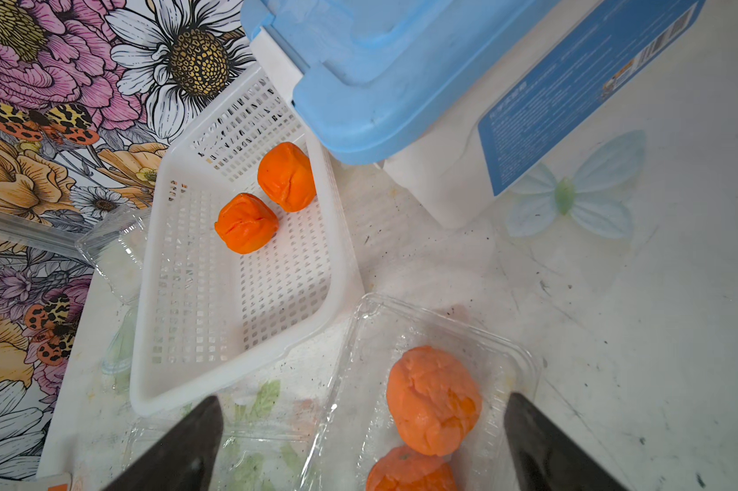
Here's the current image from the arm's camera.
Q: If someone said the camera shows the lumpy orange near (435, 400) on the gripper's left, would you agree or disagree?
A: disagree
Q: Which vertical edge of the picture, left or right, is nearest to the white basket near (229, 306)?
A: left
